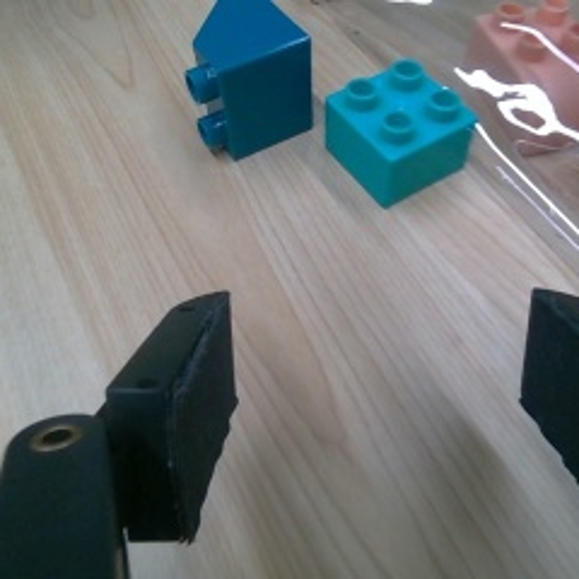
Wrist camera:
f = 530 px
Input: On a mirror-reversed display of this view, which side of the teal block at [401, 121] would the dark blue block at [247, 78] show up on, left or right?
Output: Right
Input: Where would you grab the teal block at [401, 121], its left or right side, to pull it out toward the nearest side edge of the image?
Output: Right
